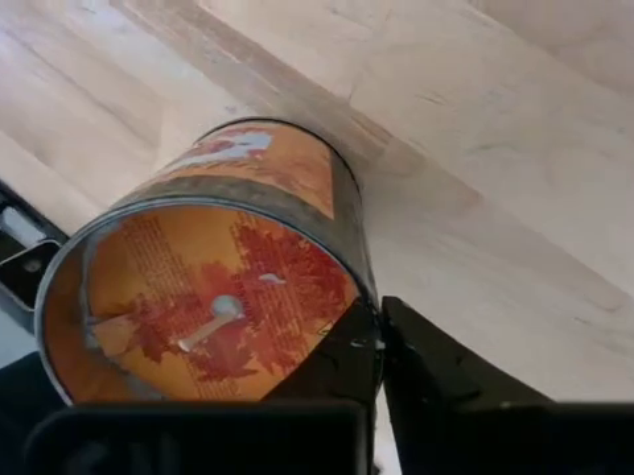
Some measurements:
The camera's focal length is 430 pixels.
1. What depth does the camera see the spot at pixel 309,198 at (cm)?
10.4
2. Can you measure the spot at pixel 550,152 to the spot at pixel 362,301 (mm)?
83
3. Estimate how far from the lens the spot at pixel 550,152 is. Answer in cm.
13.2
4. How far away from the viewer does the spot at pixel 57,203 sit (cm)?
29.1
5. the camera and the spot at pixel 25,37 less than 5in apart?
No.
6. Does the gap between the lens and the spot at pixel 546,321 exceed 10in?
No.
